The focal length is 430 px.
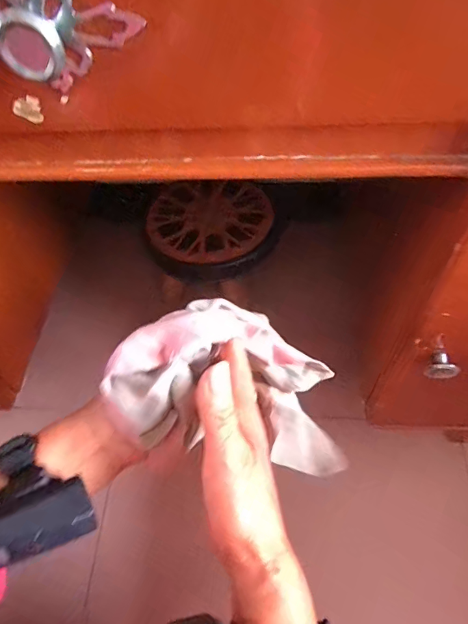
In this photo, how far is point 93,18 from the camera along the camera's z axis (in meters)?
0.217

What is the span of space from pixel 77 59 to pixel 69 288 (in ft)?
1.711

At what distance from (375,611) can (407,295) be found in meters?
0.544

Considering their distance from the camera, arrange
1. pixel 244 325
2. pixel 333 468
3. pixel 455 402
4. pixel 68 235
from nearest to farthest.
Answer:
1. pixel 244 325
2. pixel 333 468
3. pixel 68 235
4. pixel 455 402

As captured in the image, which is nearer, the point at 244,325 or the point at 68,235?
the point at 244,325

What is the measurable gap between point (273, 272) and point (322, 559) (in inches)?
21.36

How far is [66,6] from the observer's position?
0.703ft

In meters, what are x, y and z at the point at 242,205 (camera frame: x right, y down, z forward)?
(0.015, -0.200, 0.803)

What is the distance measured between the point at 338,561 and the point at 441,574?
0.172 m

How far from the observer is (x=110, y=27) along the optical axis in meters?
0.220

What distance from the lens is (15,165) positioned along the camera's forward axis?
305 millimetres

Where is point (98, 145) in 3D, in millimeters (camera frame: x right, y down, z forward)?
(-92, -113, 292)

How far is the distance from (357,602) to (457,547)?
7.70 inches

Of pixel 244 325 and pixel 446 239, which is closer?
pixel 244 325

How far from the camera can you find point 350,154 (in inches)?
11.28

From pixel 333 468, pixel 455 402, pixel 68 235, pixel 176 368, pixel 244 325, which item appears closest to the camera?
pixel 176 368

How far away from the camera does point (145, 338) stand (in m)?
0.312

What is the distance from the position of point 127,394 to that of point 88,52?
0.710ft

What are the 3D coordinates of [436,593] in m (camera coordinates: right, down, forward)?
(0.320, 0.445, 0.679)

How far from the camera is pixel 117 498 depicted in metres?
0.714

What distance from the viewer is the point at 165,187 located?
32.75 inches

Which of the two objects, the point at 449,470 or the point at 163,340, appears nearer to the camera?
the point at 163,340

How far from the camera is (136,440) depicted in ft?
1.061
